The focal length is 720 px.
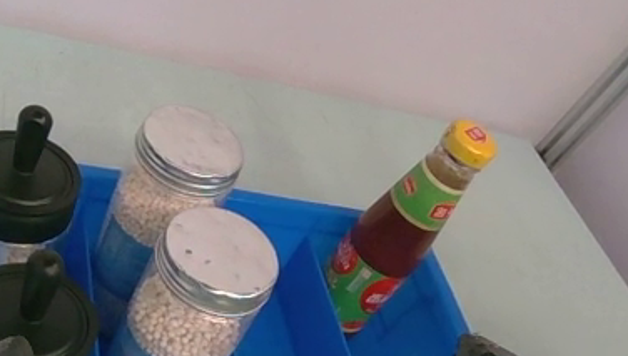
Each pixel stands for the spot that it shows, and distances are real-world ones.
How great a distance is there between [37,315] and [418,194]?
0.827 feet

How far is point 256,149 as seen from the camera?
678 mm

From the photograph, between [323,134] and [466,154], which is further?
[323,134]

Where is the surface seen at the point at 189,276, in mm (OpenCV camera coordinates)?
(-55, 44, 312)

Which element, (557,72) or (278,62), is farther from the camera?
(557,72)

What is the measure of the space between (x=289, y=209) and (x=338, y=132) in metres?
0.28

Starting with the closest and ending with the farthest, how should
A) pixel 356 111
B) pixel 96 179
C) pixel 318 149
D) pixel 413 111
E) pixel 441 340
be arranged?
pixel 96 179 < pixel 441 340 < pixel 318 149 < pixel 356 111 < pixel 413 111

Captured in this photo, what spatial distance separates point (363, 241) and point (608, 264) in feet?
1.56

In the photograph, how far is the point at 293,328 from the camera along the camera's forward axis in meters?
0.52

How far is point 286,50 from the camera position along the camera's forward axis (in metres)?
0.76

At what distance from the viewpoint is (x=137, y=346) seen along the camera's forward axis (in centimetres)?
34.4

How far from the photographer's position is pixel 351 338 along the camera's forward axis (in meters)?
0.55

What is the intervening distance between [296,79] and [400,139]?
134 millimetres

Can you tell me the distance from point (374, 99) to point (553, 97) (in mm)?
251

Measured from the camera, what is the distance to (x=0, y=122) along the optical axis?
0.54 meters

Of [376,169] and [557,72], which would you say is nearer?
[376,169]

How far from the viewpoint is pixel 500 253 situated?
752 mm

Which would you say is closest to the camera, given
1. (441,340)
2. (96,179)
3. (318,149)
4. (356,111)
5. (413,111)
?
(96,179)

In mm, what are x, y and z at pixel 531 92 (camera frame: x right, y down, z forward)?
(266, -101, 931)

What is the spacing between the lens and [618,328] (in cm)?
76.0

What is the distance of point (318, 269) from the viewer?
1.648 ft

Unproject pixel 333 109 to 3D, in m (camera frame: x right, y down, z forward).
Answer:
(0.018, -0.072, 0.797)

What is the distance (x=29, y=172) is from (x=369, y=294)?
0.808ft
